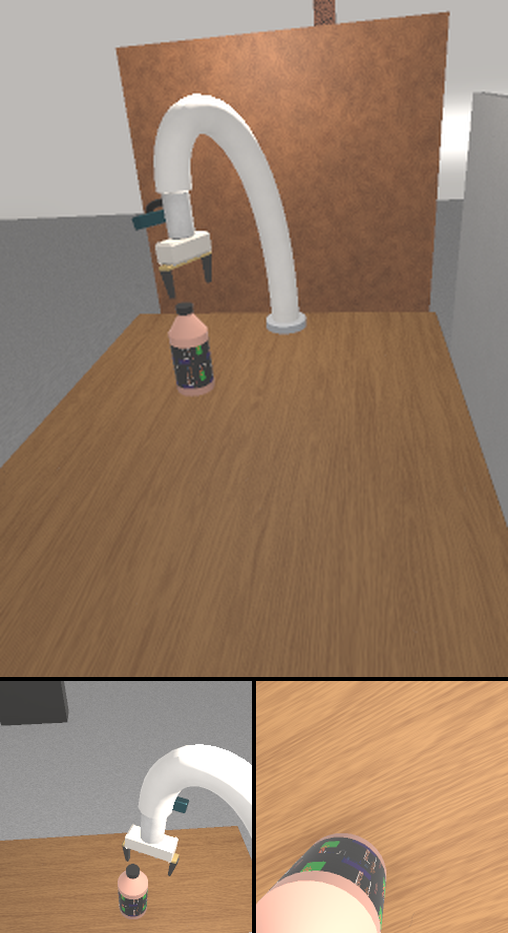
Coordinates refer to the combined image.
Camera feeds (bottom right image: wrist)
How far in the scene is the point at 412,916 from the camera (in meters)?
0.29

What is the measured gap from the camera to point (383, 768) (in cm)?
27.9

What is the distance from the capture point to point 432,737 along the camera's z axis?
0.28 metres

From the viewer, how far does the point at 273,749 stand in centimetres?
28.1

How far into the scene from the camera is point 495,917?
0.954 feet
